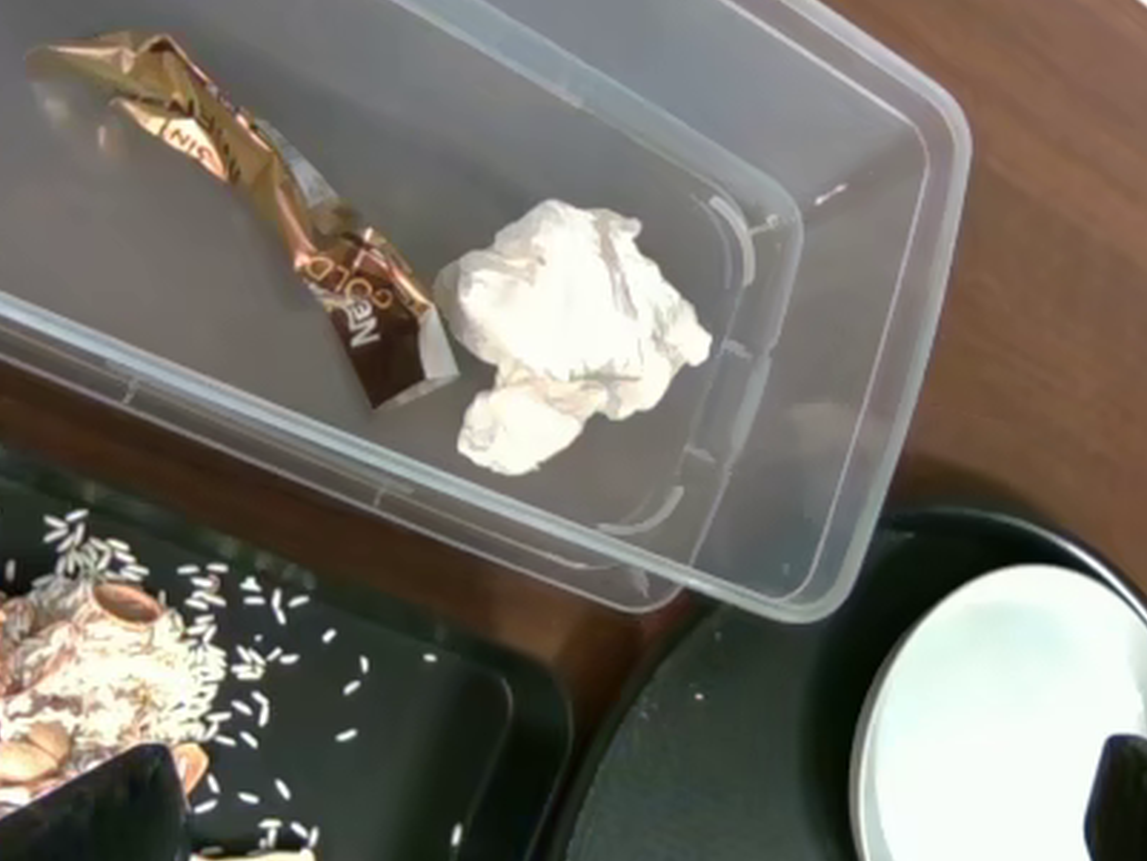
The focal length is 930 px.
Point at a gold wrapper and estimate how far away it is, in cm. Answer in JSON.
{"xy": [353, 273], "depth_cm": 29.9}
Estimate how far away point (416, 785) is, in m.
0.323
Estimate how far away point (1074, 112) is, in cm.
48.7
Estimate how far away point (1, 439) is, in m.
0.287
